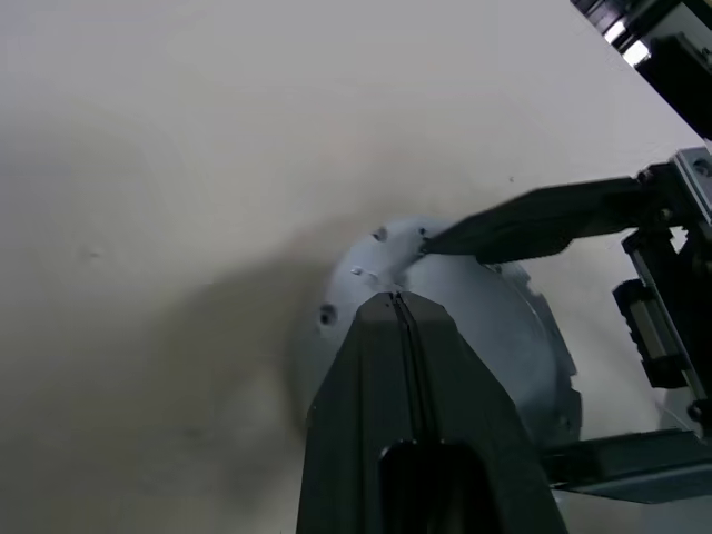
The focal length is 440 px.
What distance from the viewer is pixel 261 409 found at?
13.4 centimetres

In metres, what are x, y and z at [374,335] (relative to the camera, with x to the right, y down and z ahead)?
(0.003, 0.011, 0.073)

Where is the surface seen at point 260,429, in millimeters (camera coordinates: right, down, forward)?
(-28, 48, 131)

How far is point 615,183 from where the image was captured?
0.14 metres

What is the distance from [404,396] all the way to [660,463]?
0.274 ft

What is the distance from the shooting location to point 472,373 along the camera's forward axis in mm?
68

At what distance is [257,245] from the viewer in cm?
15.8

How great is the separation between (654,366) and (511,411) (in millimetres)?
98

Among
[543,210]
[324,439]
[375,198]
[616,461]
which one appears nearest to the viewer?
[324,439]

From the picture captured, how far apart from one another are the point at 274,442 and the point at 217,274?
2.24 inches

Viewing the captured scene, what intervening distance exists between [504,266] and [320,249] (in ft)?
0.22

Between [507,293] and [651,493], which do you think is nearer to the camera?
[651,493]

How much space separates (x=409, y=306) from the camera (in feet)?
0.27

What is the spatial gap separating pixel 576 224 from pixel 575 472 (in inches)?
2.99

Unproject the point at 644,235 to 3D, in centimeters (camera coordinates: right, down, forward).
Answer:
(9.5, -1.1, 14.3)

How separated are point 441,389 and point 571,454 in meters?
0.06

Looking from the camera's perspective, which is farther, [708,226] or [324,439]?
[708,226]

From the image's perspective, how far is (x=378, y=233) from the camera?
0.15 m

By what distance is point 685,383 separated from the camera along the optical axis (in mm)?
126

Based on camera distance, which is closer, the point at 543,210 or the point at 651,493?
the point at 651,493

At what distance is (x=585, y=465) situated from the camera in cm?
10.2

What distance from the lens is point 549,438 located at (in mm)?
132

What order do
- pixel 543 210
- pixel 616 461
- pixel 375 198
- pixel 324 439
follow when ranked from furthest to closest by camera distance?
pixel 375 198
pixel 543 210
pixel 616 461
pixel 324 439
